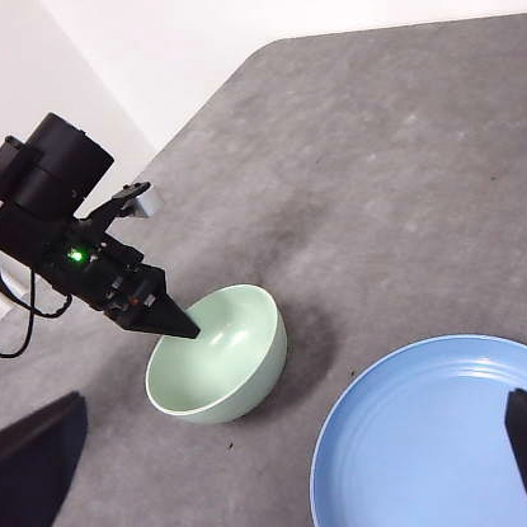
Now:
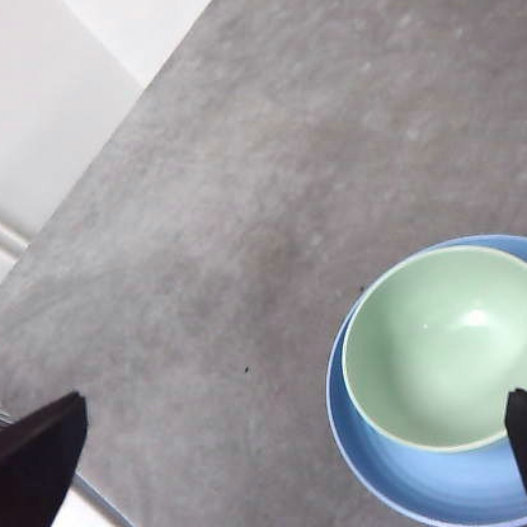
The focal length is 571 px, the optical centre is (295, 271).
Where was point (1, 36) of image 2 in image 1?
[24, 88]
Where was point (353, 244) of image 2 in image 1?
[347, 328]
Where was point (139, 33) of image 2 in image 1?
[156, 98]
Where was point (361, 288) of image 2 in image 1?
[351, 373]
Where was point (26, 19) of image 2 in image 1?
[49, 75]
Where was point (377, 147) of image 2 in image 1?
[377, 236]
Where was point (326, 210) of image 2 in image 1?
[323, 291]
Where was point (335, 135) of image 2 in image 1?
[337, 219]
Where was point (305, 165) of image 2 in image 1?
[306, 245]
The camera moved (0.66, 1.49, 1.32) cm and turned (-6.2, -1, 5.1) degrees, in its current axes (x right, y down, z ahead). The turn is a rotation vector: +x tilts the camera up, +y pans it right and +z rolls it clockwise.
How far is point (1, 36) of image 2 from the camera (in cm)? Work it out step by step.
Same point in image 1: (24, 88)
Lens distortion: small
Corrected for the turn = (24, 88) rotated by (6.2, 1, -5.1) degrees = (7, 45)
Shift in y = 45 - 36 = 9 px, too small to triangulate
Depth by eye ≈ 129.2 cm
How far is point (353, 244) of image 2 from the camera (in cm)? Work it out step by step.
Same point in image 1: (347, 328)
Lens distortion: small
Corrected for the turn = (347, 328) rotated by (6.2, 1, -5.1) degrees = (359, 261)
Shift in y = 261 - 244 = 17 px
Pixels from centre = 261 - 271 = -10 px
Depth = (focal length × move down - pixels from centre × move ahead) / shift = (571 × 1.49 - (-10) × 1.32) / 17 = (850.79 - (-13.2)) / 17 = 863.99 / 17 = 50.8 cm
